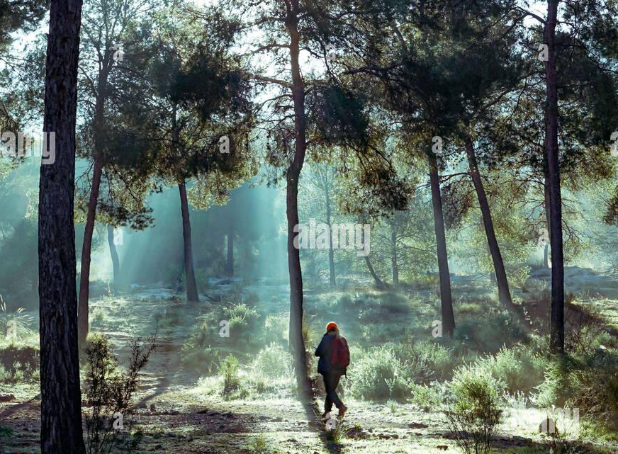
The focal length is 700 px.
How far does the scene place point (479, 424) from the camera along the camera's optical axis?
961cm

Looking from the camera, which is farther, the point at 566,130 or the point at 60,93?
the point at 566,130

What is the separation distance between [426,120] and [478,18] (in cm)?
298

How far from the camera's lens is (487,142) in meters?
18.8

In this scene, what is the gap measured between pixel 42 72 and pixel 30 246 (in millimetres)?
32638

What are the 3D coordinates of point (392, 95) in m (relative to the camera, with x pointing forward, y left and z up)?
(17.30, -2.06, 3.22)

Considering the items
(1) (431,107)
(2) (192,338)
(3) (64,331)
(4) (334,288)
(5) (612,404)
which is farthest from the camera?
(4) (334,288)

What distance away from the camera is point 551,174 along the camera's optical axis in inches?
670

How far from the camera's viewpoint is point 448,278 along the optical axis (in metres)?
25.0

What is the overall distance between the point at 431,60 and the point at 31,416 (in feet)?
39.3

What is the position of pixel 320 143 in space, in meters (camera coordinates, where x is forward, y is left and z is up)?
(18.41, -0.31, 2.18)

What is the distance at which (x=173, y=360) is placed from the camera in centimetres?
2459

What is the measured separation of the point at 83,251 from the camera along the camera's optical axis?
80.1 ft

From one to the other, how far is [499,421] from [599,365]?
286 centimetres

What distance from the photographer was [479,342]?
2271 centimetres

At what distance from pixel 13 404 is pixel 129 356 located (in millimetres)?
8255

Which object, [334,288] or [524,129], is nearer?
[524,129]

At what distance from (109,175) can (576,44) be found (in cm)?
1572

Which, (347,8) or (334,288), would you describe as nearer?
(347,8)

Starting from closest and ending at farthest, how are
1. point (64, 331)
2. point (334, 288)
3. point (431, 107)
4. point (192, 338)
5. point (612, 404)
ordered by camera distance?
point (64, 331)
point (612, 404)
point (431, 107)
point (192, 338)
point (334, 288)

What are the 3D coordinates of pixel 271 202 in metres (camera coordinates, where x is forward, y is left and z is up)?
(68.25, 3.61, 2.31)

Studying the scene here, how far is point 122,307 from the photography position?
36927mm

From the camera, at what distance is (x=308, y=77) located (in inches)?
732
